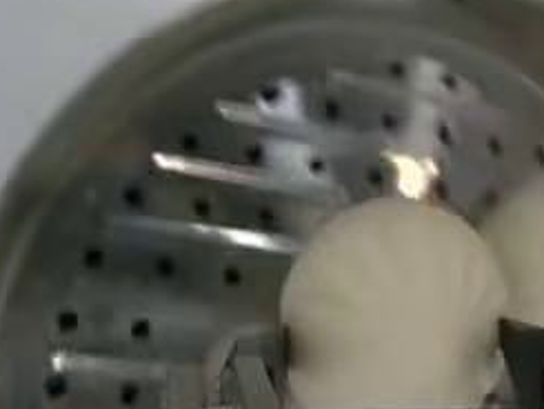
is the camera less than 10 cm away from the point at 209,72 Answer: Nope
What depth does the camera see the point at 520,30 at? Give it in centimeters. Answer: 27 cm
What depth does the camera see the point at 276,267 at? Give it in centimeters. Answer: 28 cm
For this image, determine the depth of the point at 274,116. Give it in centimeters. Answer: 28 cm
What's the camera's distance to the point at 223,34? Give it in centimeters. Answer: 25 cm
